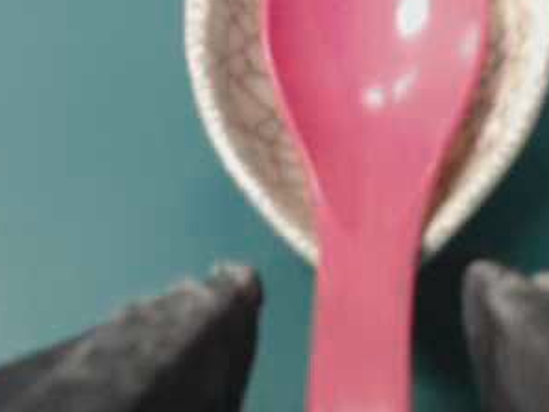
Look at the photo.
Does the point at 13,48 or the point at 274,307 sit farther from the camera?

The point at 13,48

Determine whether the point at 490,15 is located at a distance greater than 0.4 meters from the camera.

Nope

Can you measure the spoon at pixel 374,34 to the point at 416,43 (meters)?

Around 0.008 meters

